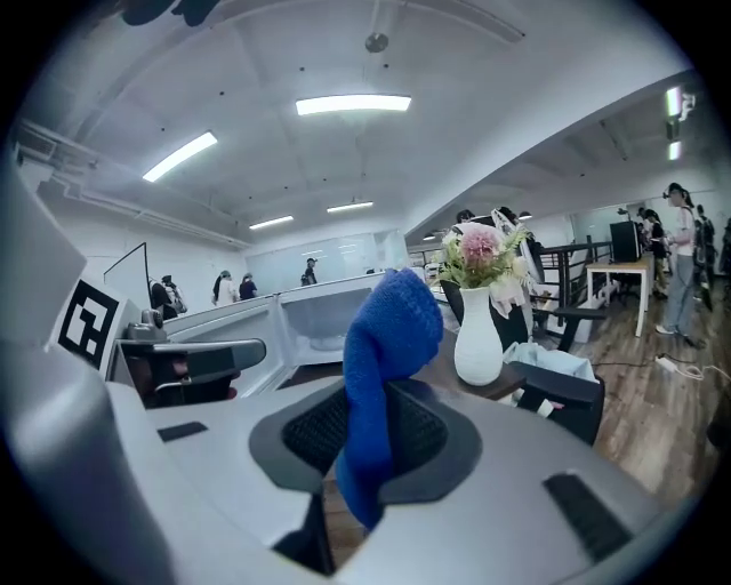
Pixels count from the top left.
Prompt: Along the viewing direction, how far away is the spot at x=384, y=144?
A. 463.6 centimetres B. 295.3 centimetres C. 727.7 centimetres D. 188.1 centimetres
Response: B

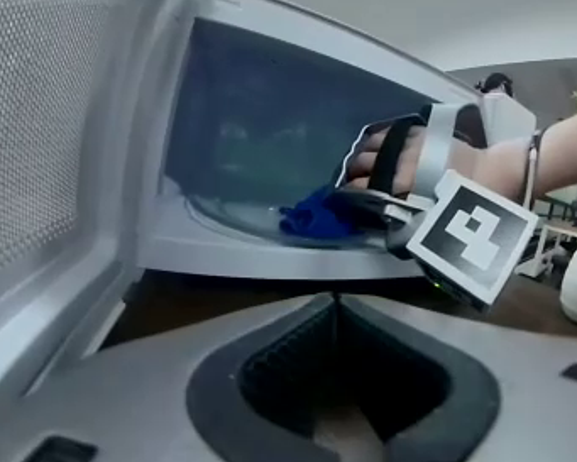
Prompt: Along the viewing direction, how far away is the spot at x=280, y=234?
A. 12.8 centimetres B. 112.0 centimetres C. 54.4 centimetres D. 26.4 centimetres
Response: D

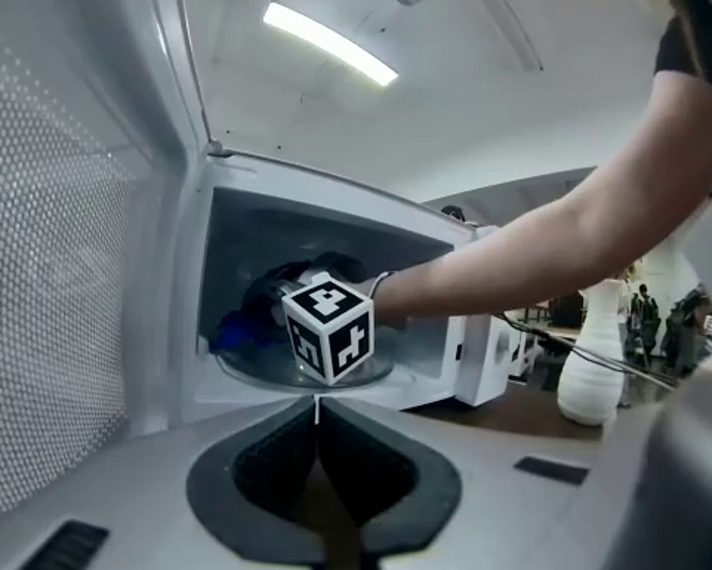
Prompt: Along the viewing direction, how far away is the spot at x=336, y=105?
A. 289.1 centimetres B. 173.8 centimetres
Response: A

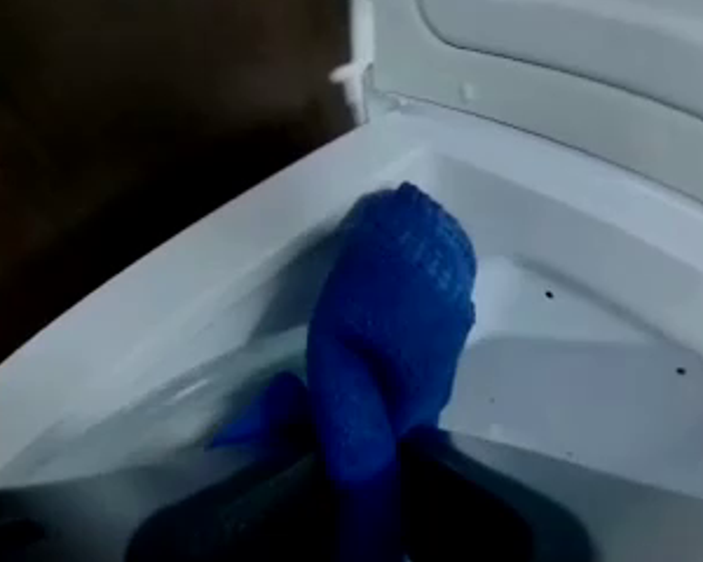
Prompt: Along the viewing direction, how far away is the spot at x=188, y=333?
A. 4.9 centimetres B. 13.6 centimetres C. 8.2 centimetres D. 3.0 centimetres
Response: C

